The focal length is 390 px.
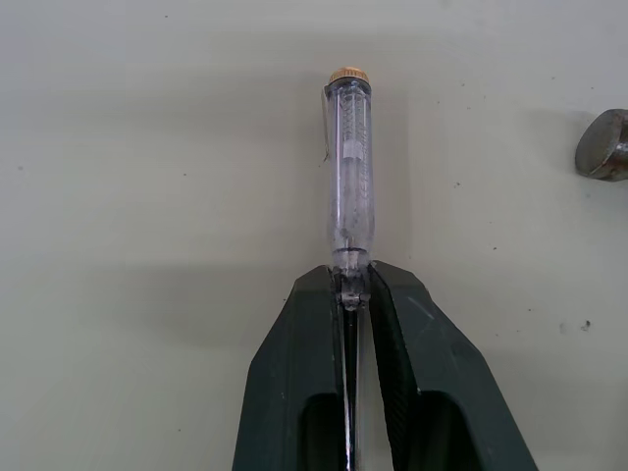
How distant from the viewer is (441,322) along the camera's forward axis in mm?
69

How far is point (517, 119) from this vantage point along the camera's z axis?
116 millimetres

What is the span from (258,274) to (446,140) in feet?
0.221

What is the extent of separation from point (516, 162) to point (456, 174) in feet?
0.061

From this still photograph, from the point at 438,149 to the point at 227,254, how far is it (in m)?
0.068

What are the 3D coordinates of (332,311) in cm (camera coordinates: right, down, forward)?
(0.2, 1.4, 7.2)

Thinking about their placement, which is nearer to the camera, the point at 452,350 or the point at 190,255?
the point at 452,350

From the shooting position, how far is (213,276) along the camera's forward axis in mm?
103

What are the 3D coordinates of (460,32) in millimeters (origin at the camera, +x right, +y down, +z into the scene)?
(46, -67, 123)

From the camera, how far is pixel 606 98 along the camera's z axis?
4.65 inches

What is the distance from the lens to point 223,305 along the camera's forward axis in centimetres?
10.1

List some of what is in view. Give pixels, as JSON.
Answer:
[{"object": "clear-handled screwdriver", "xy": [351, 176]}]

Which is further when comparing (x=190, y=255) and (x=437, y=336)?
(x=190, y=255)

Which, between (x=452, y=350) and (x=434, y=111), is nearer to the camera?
(x=452, y=350)

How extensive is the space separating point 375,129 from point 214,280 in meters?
0.064

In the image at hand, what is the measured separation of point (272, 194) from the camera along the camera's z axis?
0.360 feet

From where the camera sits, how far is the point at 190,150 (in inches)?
4.40

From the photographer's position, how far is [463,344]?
0.214 feet
